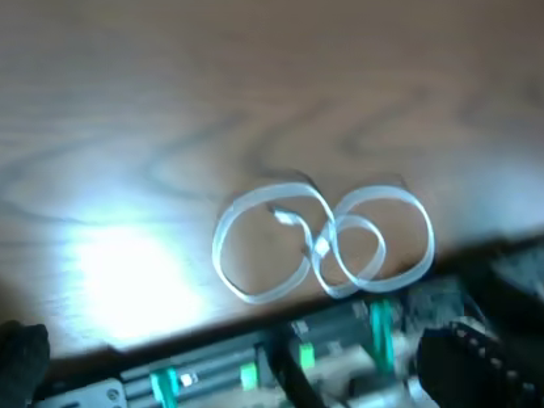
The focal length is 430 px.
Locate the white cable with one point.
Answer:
(319, 243)

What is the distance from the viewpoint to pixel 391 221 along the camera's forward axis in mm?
461

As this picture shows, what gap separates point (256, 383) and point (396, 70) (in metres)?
0.33

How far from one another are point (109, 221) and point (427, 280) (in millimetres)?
348

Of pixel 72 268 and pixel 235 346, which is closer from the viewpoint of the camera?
pixel 72 268

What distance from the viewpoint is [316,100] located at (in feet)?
1.24

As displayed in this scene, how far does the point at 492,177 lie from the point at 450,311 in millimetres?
159

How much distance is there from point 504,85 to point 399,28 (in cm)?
15.3

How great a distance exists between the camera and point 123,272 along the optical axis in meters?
0.35

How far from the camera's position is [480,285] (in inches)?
19.72

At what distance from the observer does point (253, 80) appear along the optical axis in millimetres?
348

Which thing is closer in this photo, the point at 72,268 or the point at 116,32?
the point at 116,32

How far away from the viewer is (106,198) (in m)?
0.33

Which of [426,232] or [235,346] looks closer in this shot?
[235,346]

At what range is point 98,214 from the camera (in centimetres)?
33.0

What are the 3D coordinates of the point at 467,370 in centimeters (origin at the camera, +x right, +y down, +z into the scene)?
(3.9, 3.3, 8.9)

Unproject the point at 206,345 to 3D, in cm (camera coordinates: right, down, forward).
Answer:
(-6.2, 13.2, 39.6)

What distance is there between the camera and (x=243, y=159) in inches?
14.44
